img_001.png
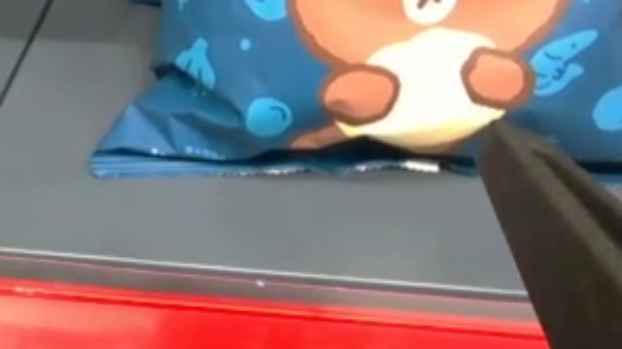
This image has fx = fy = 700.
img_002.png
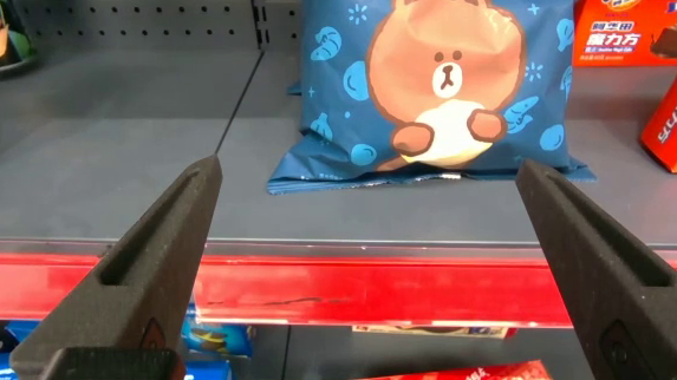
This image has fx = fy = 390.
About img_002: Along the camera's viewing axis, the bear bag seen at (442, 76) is 8.1 inches out.
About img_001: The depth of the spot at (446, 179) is 10.7 inches.
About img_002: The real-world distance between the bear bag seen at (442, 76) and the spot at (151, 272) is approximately 6.9 inches.
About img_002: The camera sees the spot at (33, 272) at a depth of 8.9 inches.
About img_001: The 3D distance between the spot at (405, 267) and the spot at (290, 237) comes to 1.5 inches.
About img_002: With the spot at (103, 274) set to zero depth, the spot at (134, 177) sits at 7.5 inches.
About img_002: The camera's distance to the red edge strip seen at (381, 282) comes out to 8.5 inches.
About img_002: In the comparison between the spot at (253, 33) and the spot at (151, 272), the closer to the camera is the spot at (151, 272).
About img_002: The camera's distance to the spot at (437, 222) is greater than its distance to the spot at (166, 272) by 5.7 inches.
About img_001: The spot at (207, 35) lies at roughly 8.8 inches from the camera.
